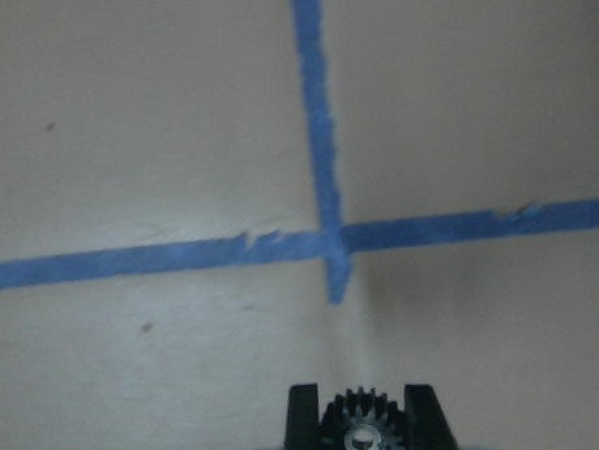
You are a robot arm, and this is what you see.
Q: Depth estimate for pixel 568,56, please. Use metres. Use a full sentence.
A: In this image, the depth of pixel 568,56 is roughly 0.194 m.
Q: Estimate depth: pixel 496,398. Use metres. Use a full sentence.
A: Pixel 496,398 appears at a camera distance of 0.210 m.
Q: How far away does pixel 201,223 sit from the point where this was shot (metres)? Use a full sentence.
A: From the lens, pixel 201,223 is about 0.210 m away.
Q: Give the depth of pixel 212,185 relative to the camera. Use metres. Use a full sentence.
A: In this image, the depth of pixel 212,185 is roughly 0.208 m.
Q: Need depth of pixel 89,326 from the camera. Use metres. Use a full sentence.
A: The z-distance from the camera to pixel 89,326 is 0.217 m.
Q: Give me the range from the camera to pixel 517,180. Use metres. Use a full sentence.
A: The distance between the lens and pixel 517,180 is 0.200 m.
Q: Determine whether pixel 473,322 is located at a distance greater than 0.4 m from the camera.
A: no
